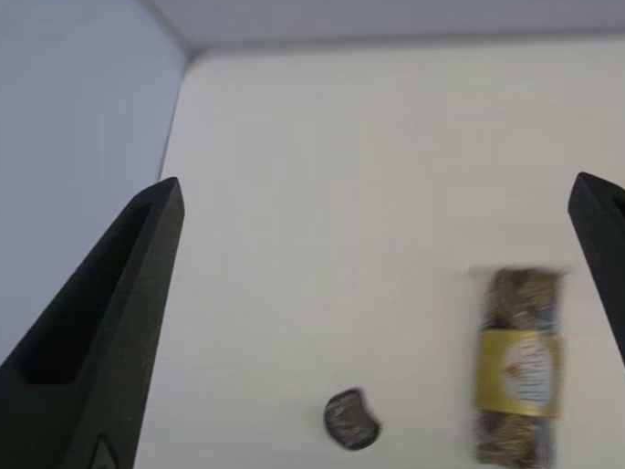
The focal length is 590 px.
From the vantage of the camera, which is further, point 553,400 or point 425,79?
point 425,79

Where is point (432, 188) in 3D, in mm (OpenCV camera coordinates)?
(79, -30, 384)

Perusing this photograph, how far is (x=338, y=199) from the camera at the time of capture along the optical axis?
1.322 feet

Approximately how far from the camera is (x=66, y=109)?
363 millimetres

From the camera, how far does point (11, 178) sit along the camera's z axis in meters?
0.331

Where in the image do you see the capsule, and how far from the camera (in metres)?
[351, 417], 0.358 metres

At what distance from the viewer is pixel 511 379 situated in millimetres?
307

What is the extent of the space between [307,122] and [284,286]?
12.2 cm

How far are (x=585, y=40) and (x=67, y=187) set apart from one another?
1.137ft

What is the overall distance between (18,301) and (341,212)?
20.2 centimetres

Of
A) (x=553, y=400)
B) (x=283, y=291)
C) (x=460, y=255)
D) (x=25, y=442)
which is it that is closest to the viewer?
(x=25, y=442)

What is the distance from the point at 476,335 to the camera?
1.143 feet

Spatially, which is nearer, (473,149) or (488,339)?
(488,339)

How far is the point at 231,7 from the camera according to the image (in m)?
0.415

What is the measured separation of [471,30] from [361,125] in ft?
0.322

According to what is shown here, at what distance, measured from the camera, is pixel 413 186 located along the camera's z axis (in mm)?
389

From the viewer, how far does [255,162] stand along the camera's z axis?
432 mm

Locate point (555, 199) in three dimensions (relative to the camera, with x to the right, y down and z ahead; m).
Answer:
(0.150, -0.022, 0.357)
